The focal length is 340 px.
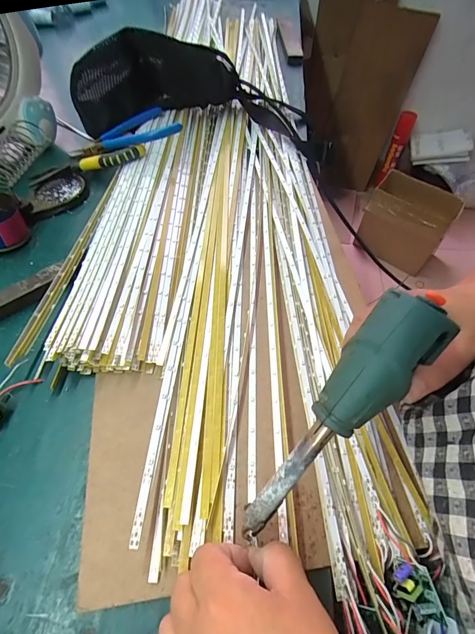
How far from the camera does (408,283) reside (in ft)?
3.946

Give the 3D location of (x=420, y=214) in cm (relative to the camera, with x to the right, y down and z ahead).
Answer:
(53.2, -29.7, 99.2)

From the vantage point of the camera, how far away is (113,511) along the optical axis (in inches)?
9.60

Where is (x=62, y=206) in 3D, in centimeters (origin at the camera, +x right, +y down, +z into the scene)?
(-21.5, -13.6, 42.0)

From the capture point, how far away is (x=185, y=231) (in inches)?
15.43

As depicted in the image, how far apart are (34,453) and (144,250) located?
208 millimetres

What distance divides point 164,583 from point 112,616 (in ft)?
0.116

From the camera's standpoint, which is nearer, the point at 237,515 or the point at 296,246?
the point at 237,515

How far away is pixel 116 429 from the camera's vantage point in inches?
10.83

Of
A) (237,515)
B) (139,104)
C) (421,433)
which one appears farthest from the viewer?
(139,104)

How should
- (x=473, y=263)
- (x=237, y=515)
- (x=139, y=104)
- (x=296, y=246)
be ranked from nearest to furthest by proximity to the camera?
(x=237, y=515) → (x=296, y=246) → (x=139, y=104) → (x=473, y=263)

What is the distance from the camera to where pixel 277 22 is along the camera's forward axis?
0.614 meters

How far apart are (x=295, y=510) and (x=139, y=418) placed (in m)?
0.138

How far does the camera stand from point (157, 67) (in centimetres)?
46.9

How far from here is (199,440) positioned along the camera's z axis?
260 millimetres

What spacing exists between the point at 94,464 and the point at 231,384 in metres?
0.122

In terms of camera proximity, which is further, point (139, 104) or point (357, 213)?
point (357, 213)

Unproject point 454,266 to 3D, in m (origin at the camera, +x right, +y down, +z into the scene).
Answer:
(0.748, -0.175, 1.173)

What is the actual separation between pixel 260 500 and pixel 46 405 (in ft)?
0.643

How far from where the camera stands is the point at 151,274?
34.8 centimetres

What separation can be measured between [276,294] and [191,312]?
87 millimetres

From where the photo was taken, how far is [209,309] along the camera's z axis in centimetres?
32.6

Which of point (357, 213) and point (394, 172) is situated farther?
point (357, 213)
